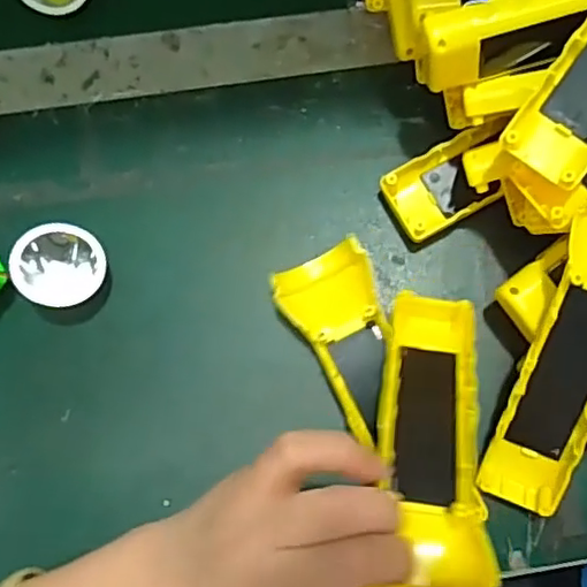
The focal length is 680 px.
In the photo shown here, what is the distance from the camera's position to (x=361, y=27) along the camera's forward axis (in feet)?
1.347

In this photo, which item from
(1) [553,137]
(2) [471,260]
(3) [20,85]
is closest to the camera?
(1) [553,137]

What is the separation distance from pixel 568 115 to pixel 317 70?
0.157 meters

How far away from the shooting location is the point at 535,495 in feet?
1.118

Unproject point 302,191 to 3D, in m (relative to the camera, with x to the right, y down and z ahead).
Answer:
(0.006, -0.060, 0.397)

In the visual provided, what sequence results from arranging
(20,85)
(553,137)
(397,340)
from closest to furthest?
1. (553,137)
2. (397,340)
3. (20,85)

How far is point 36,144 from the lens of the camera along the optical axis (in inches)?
16.20

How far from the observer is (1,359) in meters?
0.387

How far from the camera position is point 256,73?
0.411 m

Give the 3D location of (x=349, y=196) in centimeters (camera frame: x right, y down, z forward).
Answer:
(3.4, -5.7, 39.4)

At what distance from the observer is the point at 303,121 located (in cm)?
40.3

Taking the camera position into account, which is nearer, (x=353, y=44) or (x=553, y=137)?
(x=553, y=137)

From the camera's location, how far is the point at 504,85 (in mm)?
334

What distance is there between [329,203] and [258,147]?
0.174 feet

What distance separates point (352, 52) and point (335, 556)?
0.968 feet

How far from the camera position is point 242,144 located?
40.2 centimetres

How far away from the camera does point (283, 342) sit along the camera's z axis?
37.9 cm

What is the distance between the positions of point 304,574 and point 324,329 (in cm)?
15.1

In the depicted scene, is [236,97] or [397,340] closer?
[397,340]

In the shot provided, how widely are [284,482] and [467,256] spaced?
193mm

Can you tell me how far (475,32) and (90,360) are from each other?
0.263 metres

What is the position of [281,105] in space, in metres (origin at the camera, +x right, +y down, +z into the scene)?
(-0.006, -0.111, 0.404)

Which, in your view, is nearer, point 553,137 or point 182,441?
point 553,137
